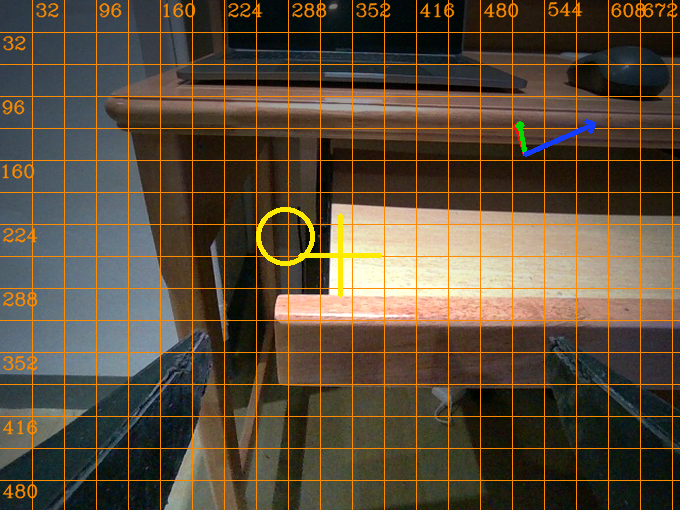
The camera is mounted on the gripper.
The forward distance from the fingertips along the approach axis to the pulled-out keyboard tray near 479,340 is 8.1 centimetres.
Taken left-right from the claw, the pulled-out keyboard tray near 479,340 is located 5.9 centimetres right.
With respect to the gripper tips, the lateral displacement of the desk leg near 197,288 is 14.4 centimetres left.
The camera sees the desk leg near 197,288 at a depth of 40.3 centimetres.
